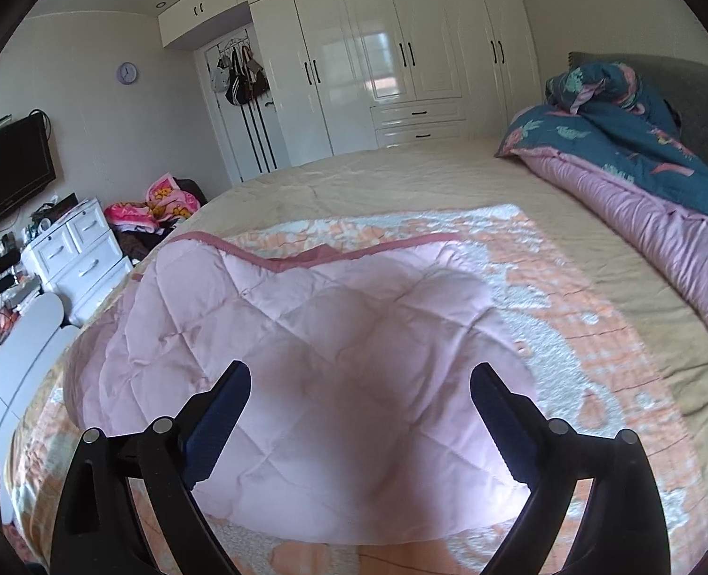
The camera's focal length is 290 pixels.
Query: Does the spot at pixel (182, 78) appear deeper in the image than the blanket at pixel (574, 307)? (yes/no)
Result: yes
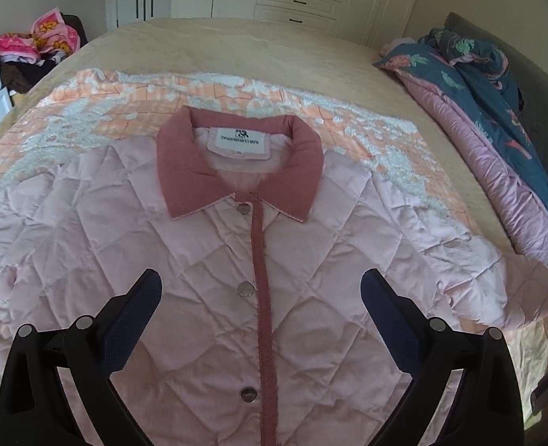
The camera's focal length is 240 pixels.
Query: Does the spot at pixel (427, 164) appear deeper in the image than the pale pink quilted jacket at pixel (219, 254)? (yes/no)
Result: yes
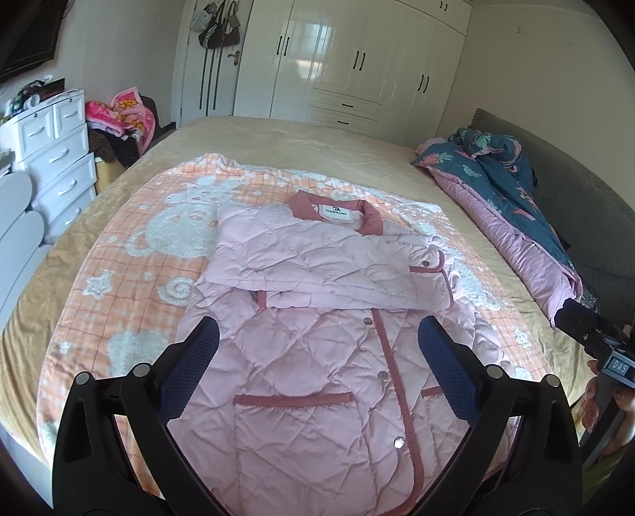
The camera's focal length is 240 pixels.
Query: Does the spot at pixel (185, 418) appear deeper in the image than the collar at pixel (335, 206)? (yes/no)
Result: no
